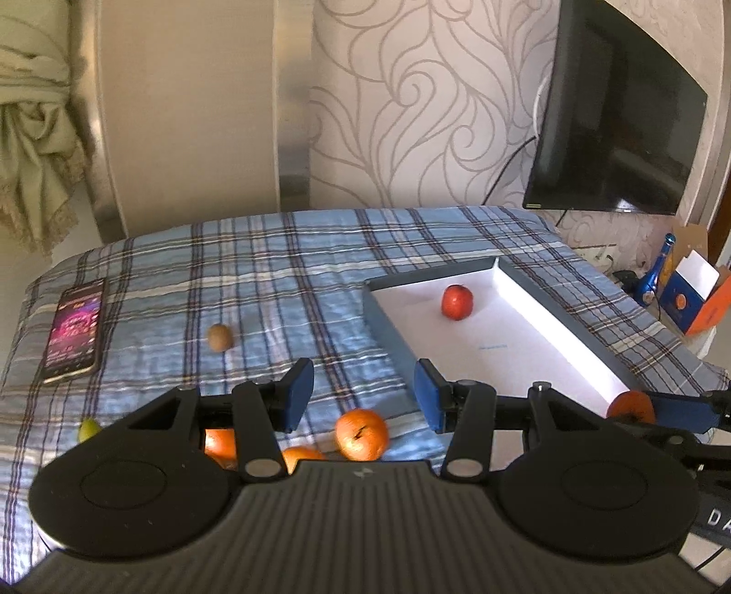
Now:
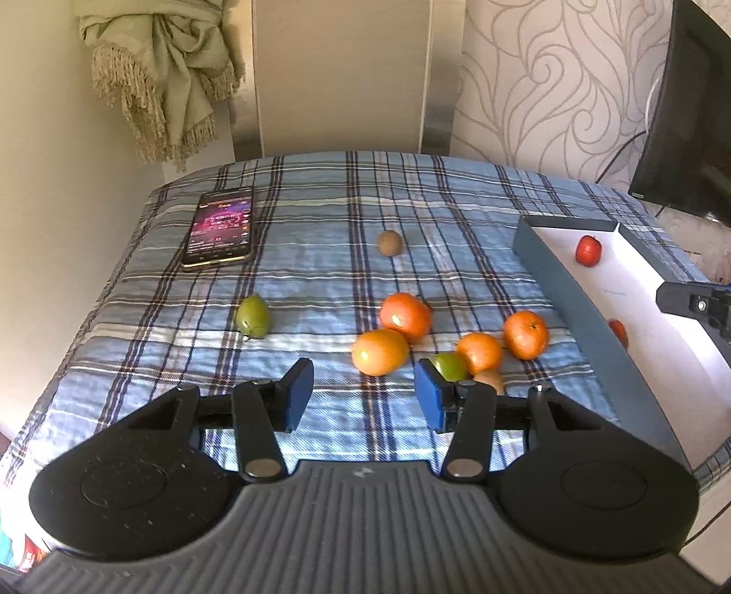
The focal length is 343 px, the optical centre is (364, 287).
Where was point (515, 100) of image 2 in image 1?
[382, 130]
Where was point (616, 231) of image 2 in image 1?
[495, 266]
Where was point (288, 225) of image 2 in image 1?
[132, 323]
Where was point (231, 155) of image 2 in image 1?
[96, 237]
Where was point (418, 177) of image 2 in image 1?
[266, 243]
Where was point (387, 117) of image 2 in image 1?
[240, 175]
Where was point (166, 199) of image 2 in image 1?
[37, 297]
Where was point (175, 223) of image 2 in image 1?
[41, 328]
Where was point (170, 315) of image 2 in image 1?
[37, 435]
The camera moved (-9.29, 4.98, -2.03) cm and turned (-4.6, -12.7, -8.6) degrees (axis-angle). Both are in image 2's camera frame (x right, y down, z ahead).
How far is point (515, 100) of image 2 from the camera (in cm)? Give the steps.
Match in image 1: (382, 130)
Lens distortion: too large to triangulate
Depth: about 54.3 cm
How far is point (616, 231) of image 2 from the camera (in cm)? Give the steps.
Match in image 1: (495, 266)
Lens distortion: too large to triangulate
Depth: about 35.4 cm
